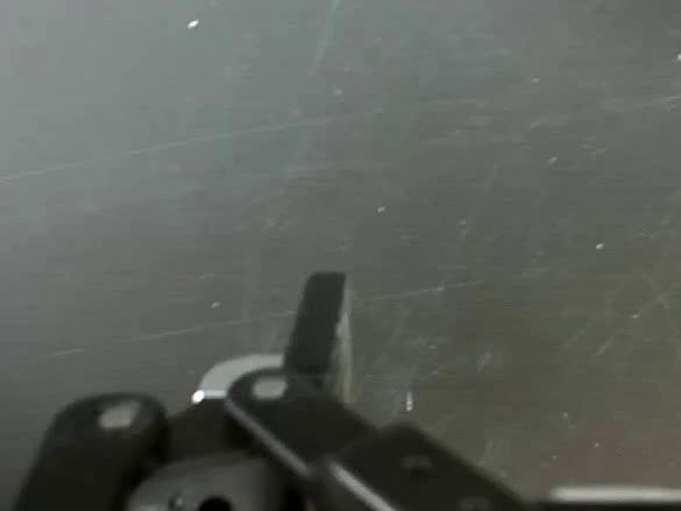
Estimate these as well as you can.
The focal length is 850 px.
Quick check: how far is point (204, 193) from the matte black tabletop at (22, 43), in m? Reply in plain English.
=> It comes to 0.069 metres.
Check whether the distance from the camera to the matte black tabletop at (22, 43) is below 0.5 metres. (yes/no)
=> yes
From the camera, how far is point (643, 406), in m? Reply in plain English.
=> About 0.336 metres.
Let me know the depth of point (204, 193). Use m. Reply in plain English.
=> The depth is 0.281 metres.
In this picture, how far from the camera is point (298, 460), in m? Reply in plain English.
=> That's 0.103 metres.
How far is point (272, 309) from where the picture was taken, in m? Reply in plain English.
=> It's about 0.302 metres away.
Please tell me the depth of point (537, 238) as seen from the camera. Use m. Reply in plain English.
=> Point (537, 238) sits about 0.298 metres away.
